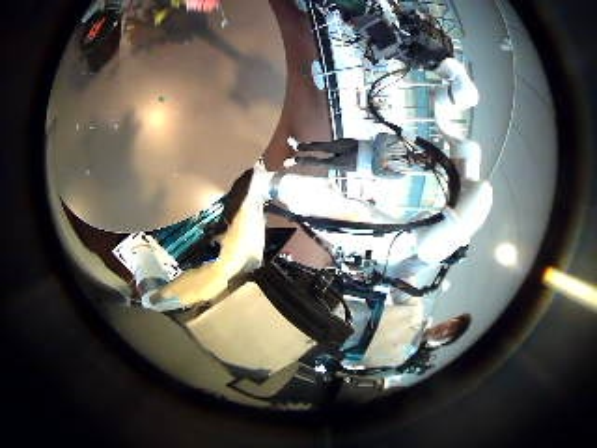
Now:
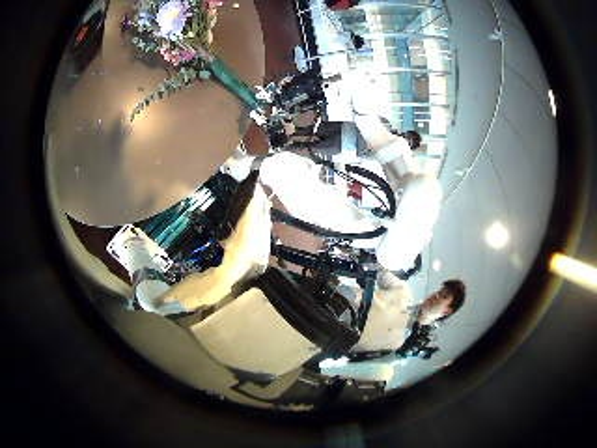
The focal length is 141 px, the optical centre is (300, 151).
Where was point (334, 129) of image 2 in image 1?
[350, 146]
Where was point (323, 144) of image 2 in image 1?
[338, 161]
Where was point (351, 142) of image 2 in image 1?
[367, 161]
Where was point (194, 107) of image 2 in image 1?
[217, 120]
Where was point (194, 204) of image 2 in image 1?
[208, 216]
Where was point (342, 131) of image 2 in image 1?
[358, 149]
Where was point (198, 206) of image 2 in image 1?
[212, 218]
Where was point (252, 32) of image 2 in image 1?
[275, 47]
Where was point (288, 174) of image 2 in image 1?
[309, 195]
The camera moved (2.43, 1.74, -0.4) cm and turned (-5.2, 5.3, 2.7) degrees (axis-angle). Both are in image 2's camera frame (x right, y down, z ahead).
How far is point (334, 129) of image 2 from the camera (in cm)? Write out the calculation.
Match in image 1: (350, 146)
Lens distortion: small
Corrected for the turn = (350, 146) rotated by (5.2, -5.3, -2.7) degrees = (335, 131)
Disparity in y = 131 - 129 = 2 px, too small to triangulate
Estimated depth ≈ 151.4 cm
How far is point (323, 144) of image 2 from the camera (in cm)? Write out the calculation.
Match in image 1: (338, 161)
Lens distortion: small
Corrected for the turn = (338, 161) rotated by (5.2, -5.3, -2.7) degrees = (324, 147)
Disparity in y = 147 - 144 = 3 px, too small to triangulate
Estimated depth ≈ 155.1 cm
